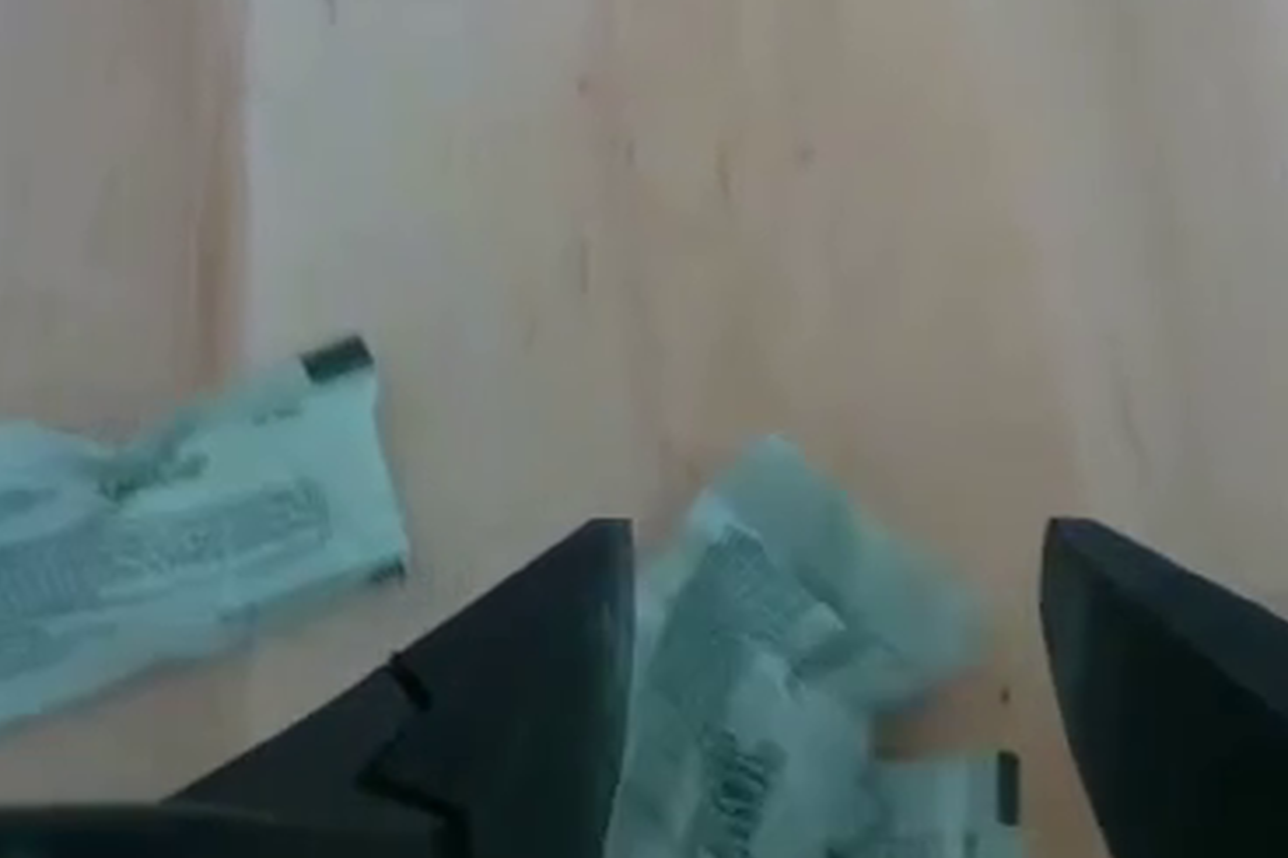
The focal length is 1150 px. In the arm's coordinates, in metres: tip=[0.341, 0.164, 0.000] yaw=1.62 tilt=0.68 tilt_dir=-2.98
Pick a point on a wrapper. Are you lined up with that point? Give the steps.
Wrapper: at (764, 691)
Where the gripper would land if lowered vertically: (866, 590)
Offset right in the picture ≈ -0.010 m
Offset up in the picture ≈ -0.009 m
Picture right, in the arm's axes = (cos(yaw), sin(yaw)) = (cos(1.62), sin(1.62)) = (-0.049, 0.999)
Picture up, in the arm's axes = (-sin(yaw), cos(yaw)) = (-0.999, -0.049)
Move = offset right * picture right + offset up * picture up = -0.010 * (-0.049, 0.999) + (-0.009) * (-0.999, -0.049) = (0.009, -0.010) m
Goal = tip + move = (0.341, 0.164) + (0.009, -0.010) = (0.350, 0.154) m
Length of the move = sqrt(0.009^2 + (-0.010)^2) = 0.013 m
Lined up (within 0.02 m)? 0.013 < 0.02, so yes
